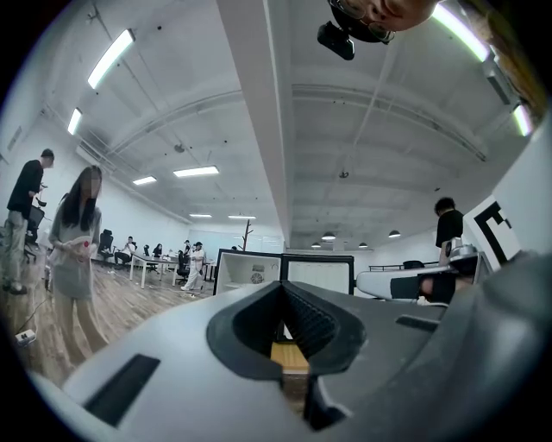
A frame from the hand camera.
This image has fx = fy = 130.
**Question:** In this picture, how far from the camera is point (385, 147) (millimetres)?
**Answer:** 2198 millimetres

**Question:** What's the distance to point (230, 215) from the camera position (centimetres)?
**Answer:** 565.3 centimetres

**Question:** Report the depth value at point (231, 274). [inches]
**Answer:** 32.8 inches

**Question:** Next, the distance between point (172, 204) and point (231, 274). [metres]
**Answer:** 6.131 metres

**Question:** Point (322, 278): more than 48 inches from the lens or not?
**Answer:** no

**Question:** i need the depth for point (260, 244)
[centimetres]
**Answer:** 554.1 centimetres

